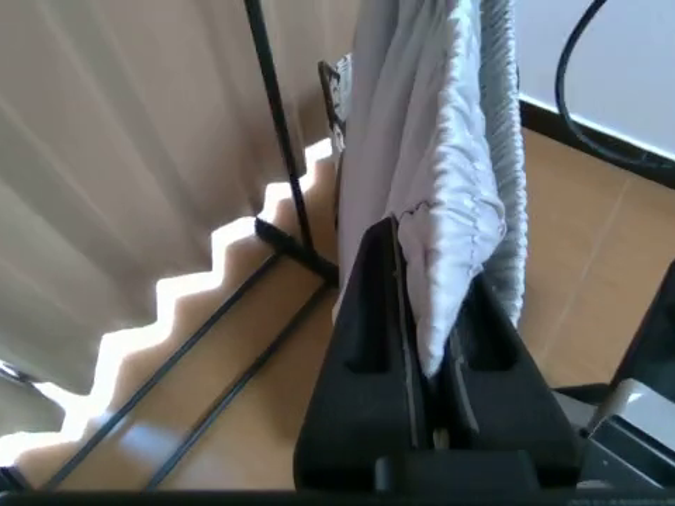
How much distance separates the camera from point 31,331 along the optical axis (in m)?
0.862

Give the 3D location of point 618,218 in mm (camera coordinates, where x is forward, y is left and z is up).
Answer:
(1237, -791, 99)

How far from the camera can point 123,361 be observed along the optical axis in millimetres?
1075

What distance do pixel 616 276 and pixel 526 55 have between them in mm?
713

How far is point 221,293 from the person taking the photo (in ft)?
3.770

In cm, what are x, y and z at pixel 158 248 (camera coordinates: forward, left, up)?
(101.1, 37.8, 1.2)

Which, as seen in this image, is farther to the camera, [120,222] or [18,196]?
[120,222]

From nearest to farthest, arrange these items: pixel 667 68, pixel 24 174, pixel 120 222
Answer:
pixel 24 174
pixel 120 222
pixel 667 68

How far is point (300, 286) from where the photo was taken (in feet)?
3.774

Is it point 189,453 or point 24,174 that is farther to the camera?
point 189,453

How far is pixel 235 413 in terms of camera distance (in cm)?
99.9

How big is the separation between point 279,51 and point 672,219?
3.772 ft

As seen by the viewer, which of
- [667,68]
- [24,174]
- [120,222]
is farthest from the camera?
[667,68]

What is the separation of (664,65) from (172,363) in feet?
4.680

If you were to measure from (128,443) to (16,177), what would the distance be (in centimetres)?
57.4

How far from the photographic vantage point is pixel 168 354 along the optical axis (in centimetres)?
107.6

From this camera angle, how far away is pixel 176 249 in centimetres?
105.7

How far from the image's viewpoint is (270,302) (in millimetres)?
1131

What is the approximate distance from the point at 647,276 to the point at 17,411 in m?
1.442

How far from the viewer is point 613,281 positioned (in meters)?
1.133

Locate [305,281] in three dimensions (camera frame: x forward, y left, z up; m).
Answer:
(1.154, 0.077, -0.069)

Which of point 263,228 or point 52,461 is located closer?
point 52,461

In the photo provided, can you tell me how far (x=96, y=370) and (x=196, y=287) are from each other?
0.896ft
